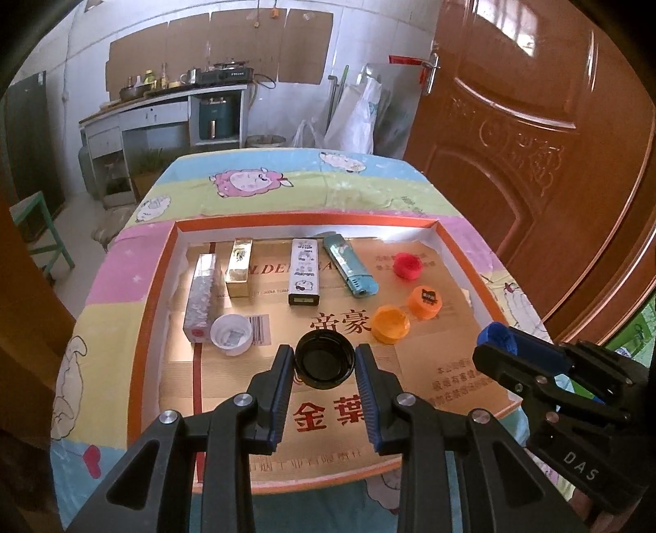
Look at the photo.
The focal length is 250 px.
To get to the red cap seen at <408, 265> in this view, which way must the cartoon-print cloth seen at <228, 182> slide, left or right?
1. left 2. right
=> 2.
Given that the white-and-black box seen at <304, 272> won't move, must the red cap seen at <408, 265> go left or right to reach it?
1. left 2. right
=> 1.
For the white cap seen at <231, 332>, the stationary target, which direction must the red cap seen at <408, 265> be moved horizontally in the image?
1. left 2. right
=> 1.
From where the camera sits, is the white-and-black box seen at <304, 272> farther or closer than the cartoon-print cloth seen at <228, 182>?
1. farther 2. closer
=> 2.
Image-space vertical direction needed to move the white-and-black box seen at <304, 272> onto the cartoon-print cloth seen at <228, 182>: up or down?
1. down 2. up
=> 2.
Based on the photo, is the white-and-black box seen at <304, 272> narrow enough to grip with fingers that open to 10 mm?
1. Yes 2. No
=> 2.
Tell me: is the cartoon-print cloth seen at <228, 182> closer to or farther from the camera than the white cap seen at <231, 332>?
1. farther 2. closer
=> 1.
